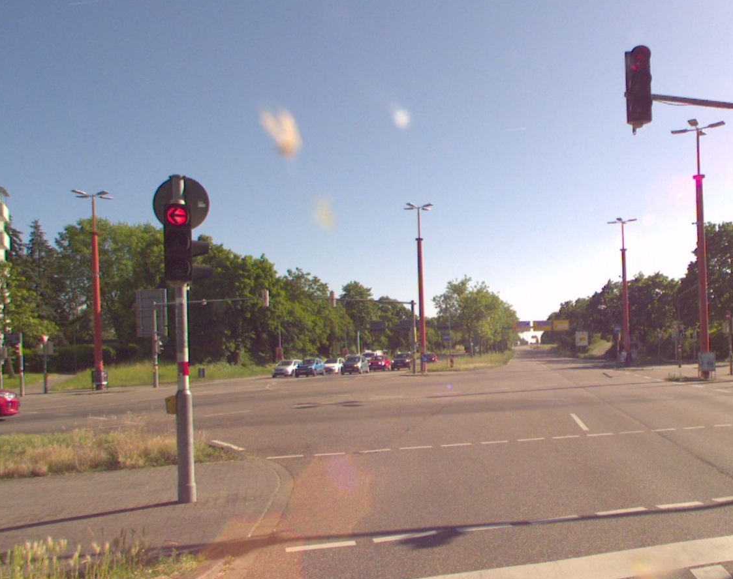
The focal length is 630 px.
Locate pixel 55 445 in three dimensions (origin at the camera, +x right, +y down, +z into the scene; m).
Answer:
(-4.66, 2.45, 10.90)

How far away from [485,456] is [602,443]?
7.11ft

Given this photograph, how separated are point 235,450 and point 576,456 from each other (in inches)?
211

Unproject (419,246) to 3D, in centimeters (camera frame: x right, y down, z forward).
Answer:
(443, -321, 4894)

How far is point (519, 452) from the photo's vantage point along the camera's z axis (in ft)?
30.5

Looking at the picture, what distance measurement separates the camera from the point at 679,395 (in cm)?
1824

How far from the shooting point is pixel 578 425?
12180 millimetres

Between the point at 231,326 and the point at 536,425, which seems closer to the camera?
the point at 536,425

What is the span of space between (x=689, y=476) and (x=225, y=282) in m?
63.3

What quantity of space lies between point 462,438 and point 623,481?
15.5 ft

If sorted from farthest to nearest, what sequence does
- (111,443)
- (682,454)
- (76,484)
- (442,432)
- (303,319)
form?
(303,319)
(442,432)
(111,443)
(76,484)
(682,454)

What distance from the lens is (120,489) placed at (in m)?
8.15

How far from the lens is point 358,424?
14.1m

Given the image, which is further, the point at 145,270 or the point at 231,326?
the point at 145,270

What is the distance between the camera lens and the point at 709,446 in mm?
8896

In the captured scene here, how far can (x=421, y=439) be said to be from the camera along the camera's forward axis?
1120 centimetres

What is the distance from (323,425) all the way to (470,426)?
3.25 m

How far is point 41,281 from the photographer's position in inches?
3527

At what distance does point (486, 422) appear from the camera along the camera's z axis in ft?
44.0

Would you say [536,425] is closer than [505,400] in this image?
Yes

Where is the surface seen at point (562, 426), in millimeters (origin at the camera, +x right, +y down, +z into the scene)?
(4031, 2746, 12255)

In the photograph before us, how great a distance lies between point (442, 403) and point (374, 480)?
11067 millimetres

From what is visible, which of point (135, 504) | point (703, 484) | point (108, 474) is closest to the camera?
point (703, 484)
